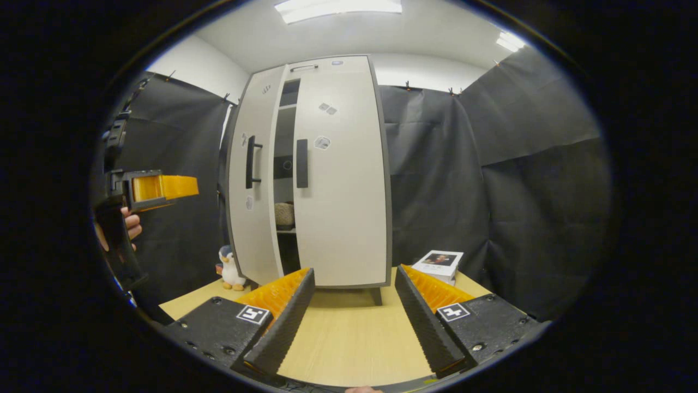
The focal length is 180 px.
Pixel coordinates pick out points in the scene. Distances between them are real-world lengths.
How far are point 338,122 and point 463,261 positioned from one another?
1.21 m

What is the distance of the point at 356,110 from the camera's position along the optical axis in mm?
462

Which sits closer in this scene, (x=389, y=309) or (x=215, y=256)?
(x=389, y=309)

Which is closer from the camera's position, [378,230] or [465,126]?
[378,230]

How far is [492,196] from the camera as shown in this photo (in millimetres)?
842

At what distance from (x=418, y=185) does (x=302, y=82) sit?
881 millimetres

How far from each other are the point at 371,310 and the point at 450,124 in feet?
4.18

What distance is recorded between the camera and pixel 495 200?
818 millimetres

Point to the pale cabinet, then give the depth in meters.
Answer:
(340, 179), 0.460 meters

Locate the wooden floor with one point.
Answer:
(349, 338)

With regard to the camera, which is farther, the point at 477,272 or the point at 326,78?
the point at 477,272

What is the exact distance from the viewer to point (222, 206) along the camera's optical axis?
79.2cm

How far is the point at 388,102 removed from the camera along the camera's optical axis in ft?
3.24

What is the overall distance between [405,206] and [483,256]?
2.447 feet

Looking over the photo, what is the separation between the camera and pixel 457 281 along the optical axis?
1.752 feet

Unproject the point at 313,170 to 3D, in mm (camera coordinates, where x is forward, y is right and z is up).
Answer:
(454, -95, 91)

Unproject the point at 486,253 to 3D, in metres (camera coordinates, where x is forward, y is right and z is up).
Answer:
(0.898, 0.969, -0.425)

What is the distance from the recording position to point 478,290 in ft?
1.39

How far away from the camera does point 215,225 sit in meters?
0.73
